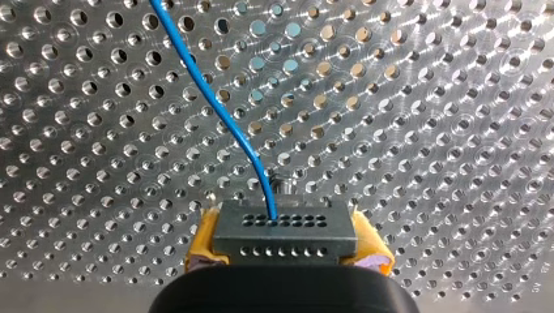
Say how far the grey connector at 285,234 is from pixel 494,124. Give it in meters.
That's roughly 0.197 meters.
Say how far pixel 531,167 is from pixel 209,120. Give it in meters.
That's roughly 0.213 meters.
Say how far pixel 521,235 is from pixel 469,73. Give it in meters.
That's roughly 0.133 meters.
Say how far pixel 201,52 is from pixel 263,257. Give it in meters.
That's roughly 0.155 meters.
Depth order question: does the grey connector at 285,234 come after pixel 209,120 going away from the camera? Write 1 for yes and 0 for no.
0
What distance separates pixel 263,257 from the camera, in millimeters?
112 millimeters.
